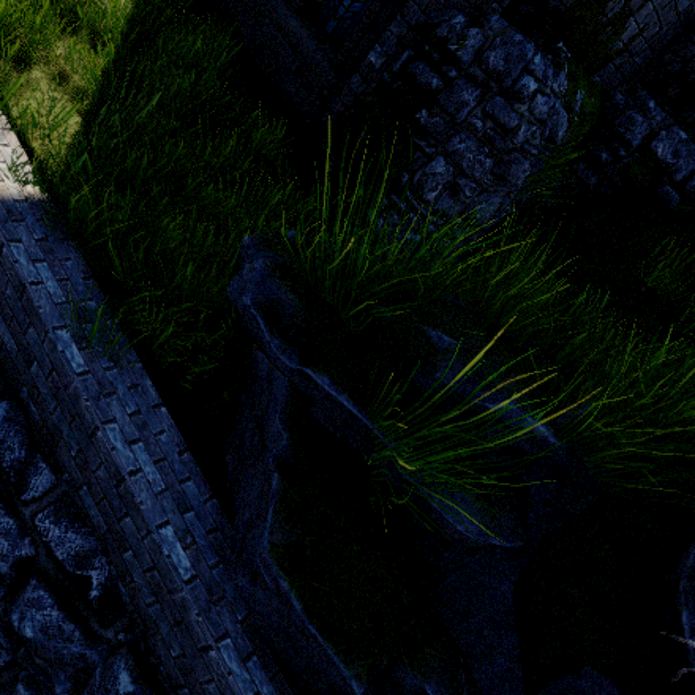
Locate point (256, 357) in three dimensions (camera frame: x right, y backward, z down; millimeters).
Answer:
(-762, -4106, 87)

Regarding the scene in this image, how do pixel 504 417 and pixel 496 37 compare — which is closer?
pixel 504 417

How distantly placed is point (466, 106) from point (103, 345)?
4.37 meters

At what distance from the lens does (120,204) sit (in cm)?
381

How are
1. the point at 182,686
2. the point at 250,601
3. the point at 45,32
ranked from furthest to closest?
the point at 45,32
the point at 182,686
the point at 250,601

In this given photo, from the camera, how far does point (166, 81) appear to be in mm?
5176

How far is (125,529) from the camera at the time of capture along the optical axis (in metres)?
3.17

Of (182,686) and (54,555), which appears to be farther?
(54,555)

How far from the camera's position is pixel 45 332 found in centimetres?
325

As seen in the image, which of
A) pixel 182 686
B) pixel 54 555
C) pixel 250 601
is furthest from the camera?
pixel 54 555

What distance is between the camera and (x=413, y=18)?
588 cm

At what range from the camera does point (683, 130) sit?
7271mm

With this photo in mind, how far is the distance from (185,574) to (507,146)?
5.10m

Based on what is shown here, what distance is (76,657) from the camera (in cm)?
329

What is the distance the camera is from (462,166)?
18.4ft

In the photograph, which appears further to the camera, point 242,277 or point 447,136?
point 447,136

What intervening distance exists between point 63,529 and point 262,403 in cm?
169

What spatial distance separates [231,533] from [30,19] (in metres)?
5.04

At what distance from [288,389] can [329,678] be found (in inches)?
66.3

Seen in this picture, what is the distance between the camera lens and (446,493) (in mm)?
2883

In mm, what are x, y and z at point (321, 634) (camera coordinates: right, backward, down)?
(-140, -2512, 1451)

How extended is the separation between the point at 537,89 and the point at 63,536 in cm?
585

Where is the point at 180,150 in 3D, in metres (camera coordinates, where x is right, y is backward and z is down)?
(-1.57, -4.64, -1.83)
